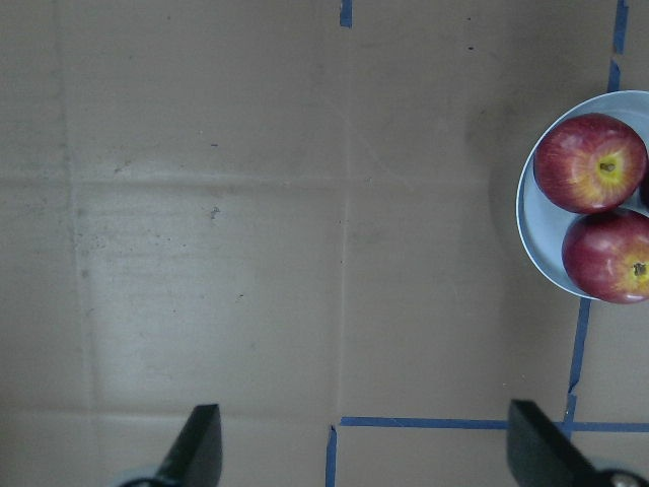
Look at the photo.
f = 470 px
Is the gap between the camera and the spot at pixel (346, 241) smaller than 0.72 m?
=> yep
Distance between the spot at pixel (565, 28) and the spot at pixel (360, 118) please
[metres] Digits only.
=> 0.192
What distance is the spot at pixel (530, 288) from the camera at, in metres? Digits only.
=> 0.448
